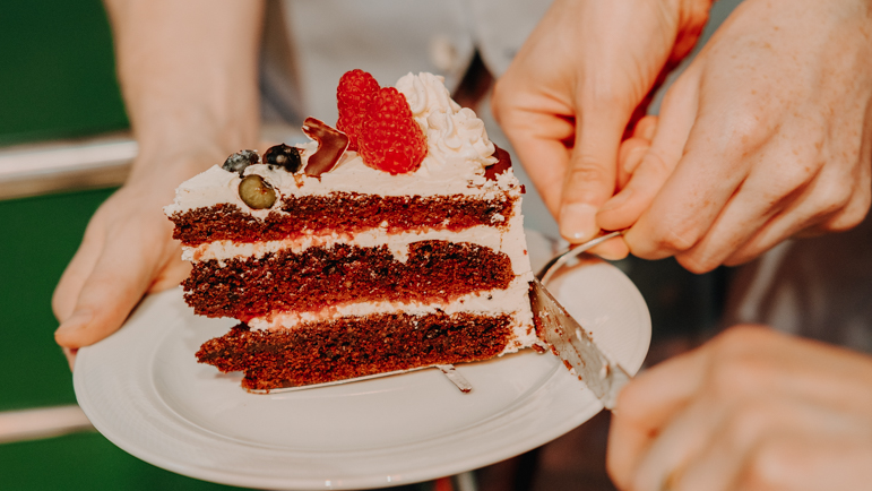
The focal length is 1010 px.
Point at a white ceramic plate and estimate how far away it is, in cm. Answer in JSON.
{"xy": [342, 418], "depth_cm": 37.9}
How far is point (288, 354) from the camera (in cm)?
43.3
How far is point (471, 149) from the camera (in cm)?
40.1
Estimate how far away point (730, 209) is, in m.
0.393
